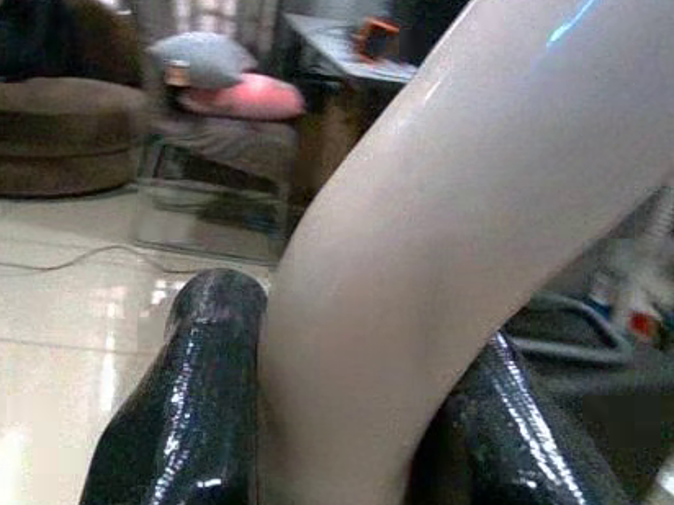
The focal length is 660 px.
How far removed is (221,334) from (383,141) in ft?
0.086

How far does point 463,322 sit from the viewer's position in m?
0.064

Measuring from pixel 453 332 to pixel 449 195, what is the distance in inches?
0.52

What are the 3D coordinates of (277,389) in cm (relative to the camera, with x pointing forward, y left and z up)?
(7.0, 0.6, -1.5)

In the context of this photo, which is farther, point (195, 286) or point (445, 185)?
point (195, 286)

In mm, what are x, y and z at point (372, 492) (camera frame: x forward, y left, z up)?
(71, -4, -26)

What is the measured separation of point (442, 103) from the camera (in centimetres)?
6.3

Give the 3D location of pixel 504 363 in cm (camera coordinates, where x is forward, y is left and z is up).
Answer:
(7.0, -1.7, -1.1)

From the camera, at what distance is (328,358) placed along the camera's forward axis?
65 mm

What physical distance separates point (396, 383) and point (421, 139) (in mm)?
23

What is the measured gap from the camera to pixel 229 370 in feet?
0.214

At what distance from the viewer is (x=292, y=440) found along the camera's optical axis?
70mm

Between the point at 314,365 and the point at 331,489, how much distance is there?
0.015 meters

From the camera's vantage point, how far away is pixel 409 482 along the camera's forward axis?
0.073m

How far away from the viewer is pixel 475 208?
0.061 m

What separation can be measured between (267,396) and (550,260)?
0.032 meters

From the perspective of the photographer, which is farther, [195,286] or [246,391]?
[195,286]

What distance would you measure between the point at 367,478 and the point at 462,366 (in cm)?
1.6

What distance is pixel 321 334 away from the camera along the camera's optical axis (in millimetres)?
65

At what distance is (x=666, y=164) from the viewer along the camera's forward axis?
0.067m
